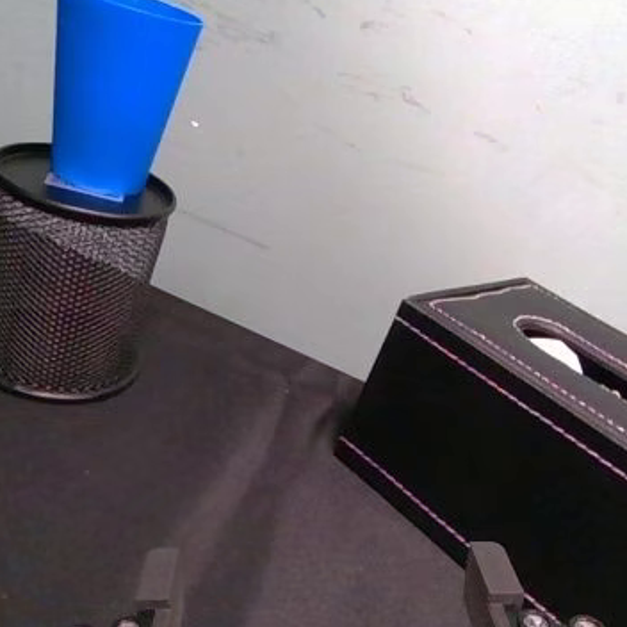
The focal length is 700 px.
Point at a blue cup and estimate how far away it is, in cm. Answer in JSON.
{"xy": [125, 43], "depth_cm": 28.0}
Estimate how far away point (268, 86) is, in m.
0.647
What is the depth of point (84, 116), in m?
0.298
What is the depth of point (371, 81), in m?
0.614
